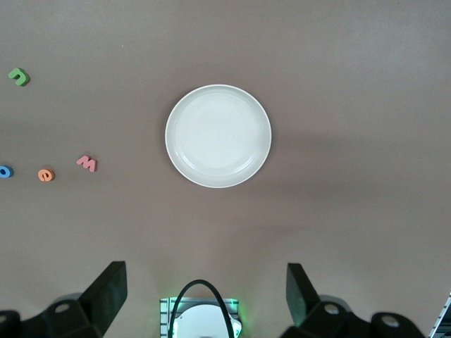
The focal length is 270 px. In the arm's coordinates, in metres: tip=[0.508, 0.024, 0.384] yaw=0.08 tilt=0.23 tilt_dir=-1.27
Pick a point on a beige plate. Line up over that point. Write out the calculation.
Beige plate: at (219, 136)
Going straight down, the gripper lands at: (208, 134)
Offset right in the picture ≈ 0.021 m
Offset up in the picture ≈ -0.005 m
Picture right, in the arm's axes = (cos(yaw), sin(yaw)) = (cos(0.08), sin(0.08)) = (0.997, 0.080)
Picture up, in the arm's axes = (-sin(yaw), cos(yaw)) = (-0.080, 0.997)
Move = offset right · picture right + offset up · picture up = 0.021 · (0.997, 0.080) + (-0.005) · (-0.080, 0.997) = (0.021, -0.003) m
Target = tip + move = (0.508, 0.024) + (0.021, -0.003) = (0.529, 0.021) m
Length of the move = √(0.021² + (-0.003)²) = 0.021 m
Lined up before moving (within 0.02 m)? 0.021 ≥ 0.02, so no
